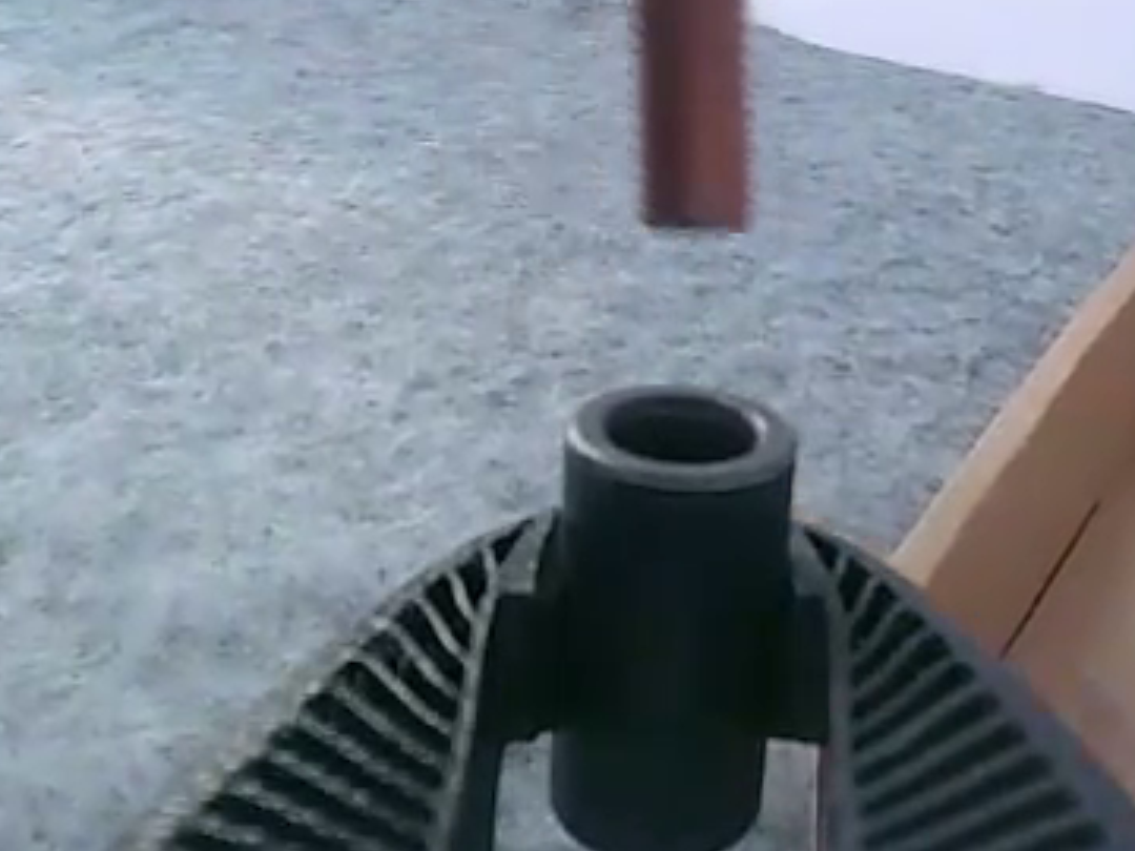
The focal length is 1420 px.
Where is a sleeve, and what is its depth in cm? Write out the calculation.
Position in the image: (666, 625)
Endpoints: (555, 625), (792, 629)
Apparent size = √((792 − 555)² + (629 − 625)²) = 237 px
Real size ≈ 1.9 cm
Depth = focal length × real size ÷ apparent size = 1420 × 1.9 ÷ 237 = 11.4 cm
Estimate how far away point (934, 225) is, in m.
0.351
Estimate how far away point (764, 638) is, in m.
0.117
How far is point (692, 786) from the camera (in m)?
0.119
